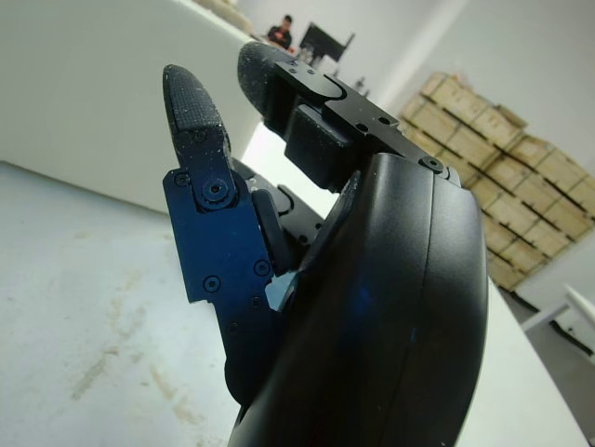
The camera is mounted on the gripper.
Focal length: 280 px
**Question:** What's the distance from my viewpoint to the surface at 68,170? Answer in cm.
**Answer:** Around 18.2 cm

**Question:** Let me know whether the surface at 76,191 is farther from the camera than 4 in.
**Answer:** Yes

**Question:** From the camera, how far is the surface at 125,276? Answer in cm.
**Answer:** Around 16.4 cm

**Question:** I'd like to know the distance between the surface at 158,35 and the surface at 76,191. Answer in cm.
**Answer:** Around 11.6 cm

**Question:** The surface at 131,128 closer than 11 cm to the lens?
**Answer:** No

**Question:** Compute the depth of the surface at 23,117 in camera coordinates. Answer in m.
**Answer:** Around 0.161 m

